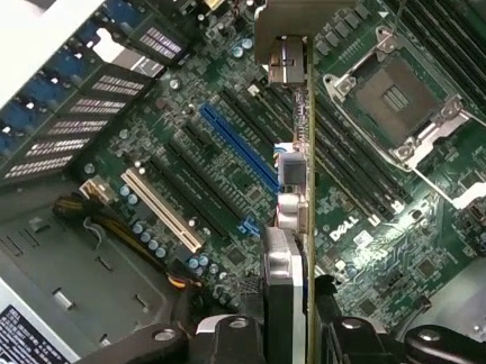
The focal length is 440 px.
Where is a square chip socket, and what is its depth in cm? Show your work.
Pixel: (399, 102)
Opposite edges: (373, 75), (419, 127)
Size in the image = √((419 - 373)² + (127 - 75)²) = 69 px
True size ≈ 5.6 cm
Distance from the camera = focal length · true size / size in the image = 440 · 5.6 / 69 = 35.7 cm
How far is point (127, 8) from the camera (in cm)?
24.3
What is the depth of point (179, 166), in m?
0.366
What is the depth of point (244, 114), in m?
0.355
